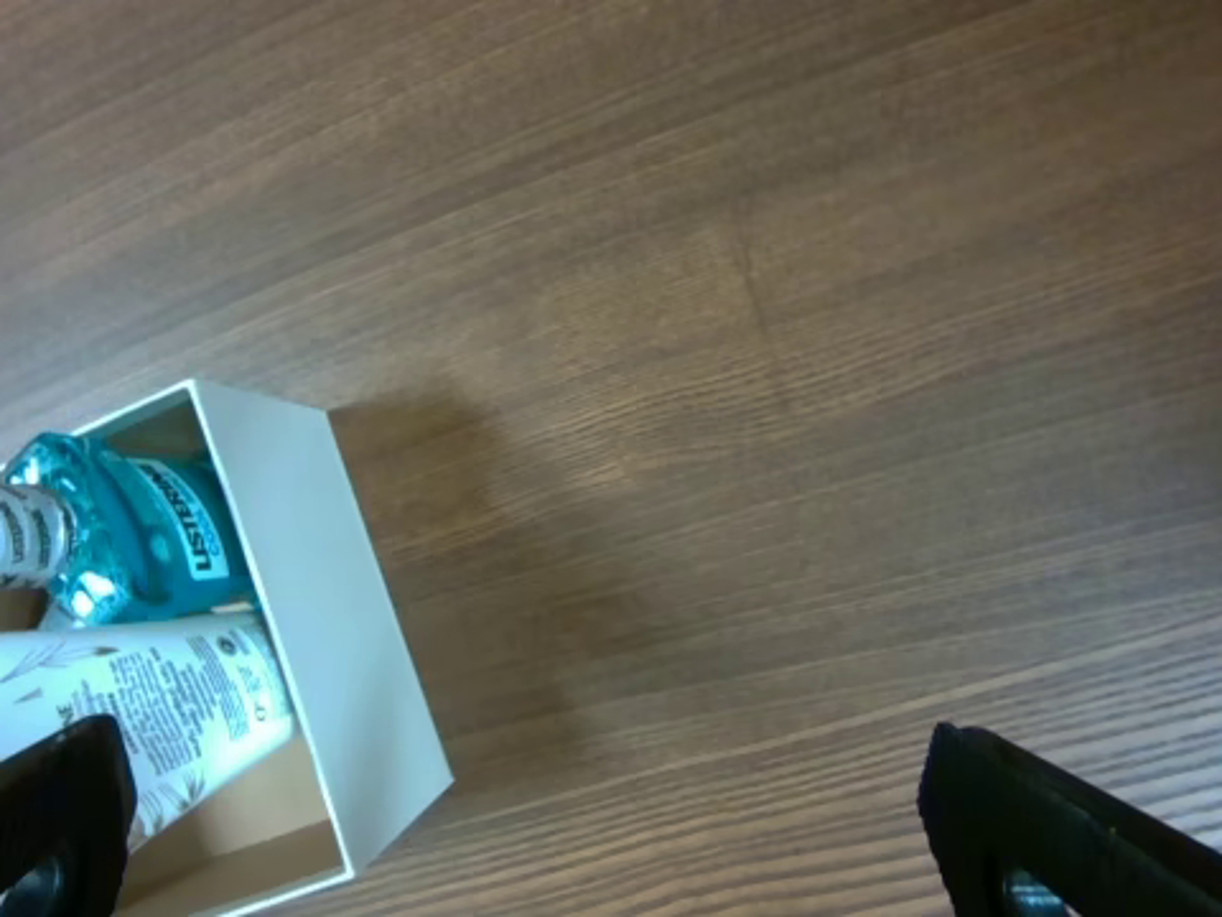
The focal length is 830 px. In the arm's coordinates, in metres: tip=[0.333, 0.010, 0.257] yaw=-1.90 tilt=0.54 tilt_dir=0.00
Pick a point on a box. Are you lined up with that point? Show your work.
Box: at (304, 818)
Where the gripper would land: (670, 588)
Offset right in the picture ≈ -0.171 m
Offset up in the picture ≈ -0.111 m
Picture right, in the arm's axes = (cos(yaw), sin(yaw)) = (cos(-1.90), sin(-1.90)) = (-0.323, -0.946)
Picture up, in the arm's axes = (-sin(yaw), cos(yaw)) = (0.946, -0.323)
Move = offset right × picture right + offset up × picture up = -0.171 × (-0.323, -0.946) + (-0.111) × (0.946, -0.323) = (-0.050, 0.198) m
Target = tip + move = (0.333, 0.010) + (-0.050, 0.198) = (0.283, 0.208) m
Distance to move = √((-0.050)² + 0.198²) = 0.204 m
Lined up (within 0.02 m)? 0.204 ≥ 0.02, so no
